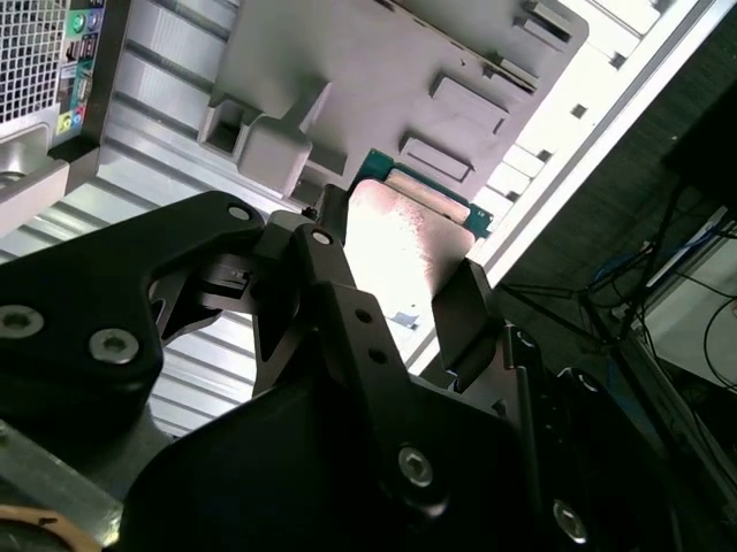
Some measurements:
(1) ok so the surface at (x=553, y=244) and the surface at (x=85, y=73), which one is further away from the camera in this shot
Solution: Probably the surface at (x=553, y=244).
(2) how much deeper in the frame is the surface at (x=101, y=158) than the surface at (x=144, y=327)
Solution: The gap is 302 millimetres.
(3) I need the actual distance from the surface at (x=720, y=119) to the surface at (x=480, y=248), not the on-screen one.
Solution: Around 1121 millimetres.
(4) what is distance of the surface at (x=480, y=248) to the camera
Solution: Its depth is about 407 millimetres.
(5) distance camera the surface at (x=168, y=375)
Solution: That's 507 millimetres.
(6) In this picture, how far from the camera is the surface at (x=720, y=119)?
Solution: Approximately 1125 millimetres.
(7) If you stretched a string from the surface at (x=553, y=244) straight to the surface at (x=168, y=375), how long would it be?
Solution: Close to 1153 millimetres.
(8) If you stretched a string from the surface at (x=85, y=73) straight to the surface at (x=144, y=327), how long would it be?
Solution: Just about 322 millimetres.
